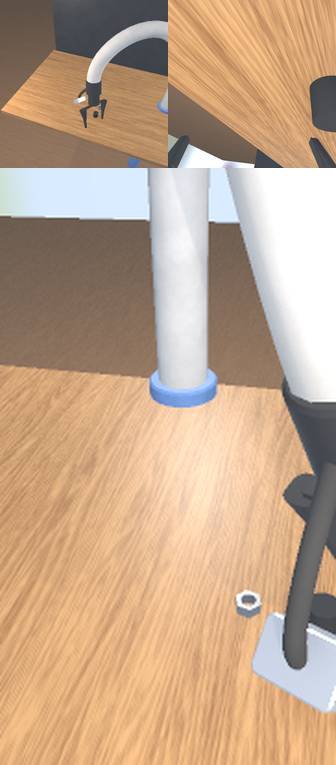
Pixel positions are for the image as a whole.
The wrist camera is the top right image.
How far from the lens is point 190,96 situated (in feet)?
0.517

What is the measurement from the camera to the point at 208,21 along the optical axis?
0.265 ft

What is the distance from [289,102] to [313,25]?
73 mm

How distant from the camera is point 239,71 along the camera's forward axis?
108 millimetres

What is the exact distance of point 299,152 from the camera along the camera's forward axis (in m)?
0.226

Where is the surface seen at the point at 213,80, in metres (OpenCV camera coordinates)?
(-0.036, -0.003, 0.125)

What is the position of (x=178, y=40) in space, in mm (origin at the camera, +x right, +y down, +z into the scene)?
(-54, -32, 97)

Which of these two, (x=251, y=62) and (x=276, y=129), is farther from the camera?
(x=276, y=129)

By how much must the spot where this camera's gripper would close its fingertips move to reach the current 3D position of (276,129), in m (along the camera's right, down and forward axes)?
(0.035, 0.011, 0.057)

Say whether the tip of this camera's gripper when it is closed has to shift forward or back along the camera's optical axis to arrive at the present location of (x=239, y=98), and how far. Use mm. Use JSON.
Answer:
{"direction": "forward", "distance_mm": 18}

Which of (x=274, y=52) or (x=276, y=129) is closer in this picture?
(x=274, y=52)

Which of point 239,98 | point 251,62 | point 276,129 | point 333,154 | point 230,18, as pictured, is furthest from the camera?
point 333,154

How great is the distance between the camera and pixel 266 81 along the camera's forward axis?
11.0 centimetres

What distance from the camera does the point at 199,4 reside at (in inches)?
2.93

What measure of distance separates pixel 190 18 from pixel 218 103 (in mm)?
98

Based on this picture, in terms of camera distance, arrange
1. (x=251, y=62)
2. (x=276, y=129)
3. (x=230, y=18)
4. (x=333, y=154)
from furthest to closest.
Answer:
(x=333, y=154) → (x=276, y=129) → (x=251, y=62) → (x=230, y=18)

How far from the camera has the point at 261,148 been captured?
257 millimetres

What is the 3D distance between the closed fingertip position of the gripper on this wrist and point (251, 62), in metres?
0.070

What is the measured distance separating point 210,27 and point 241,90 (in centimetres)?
6.3

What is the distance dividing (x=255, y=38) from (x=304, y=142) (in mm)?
171

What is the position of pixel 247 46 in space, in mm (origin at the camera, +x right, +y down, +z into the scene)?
(-3, -25, 88)

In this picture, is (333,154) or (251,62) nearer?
(251,62)

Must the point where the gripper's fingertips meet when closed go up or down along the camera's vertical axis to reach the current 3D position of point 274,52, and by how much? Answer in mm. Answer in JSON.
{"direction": "up", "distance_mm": 70}

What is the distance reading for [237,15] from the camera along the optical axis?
0.074 metres

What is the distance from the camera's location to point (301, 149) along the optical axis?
0.215 m

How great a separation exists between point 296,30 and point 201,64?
77mm

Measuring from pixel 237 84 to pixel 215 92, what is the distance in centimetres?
3.1
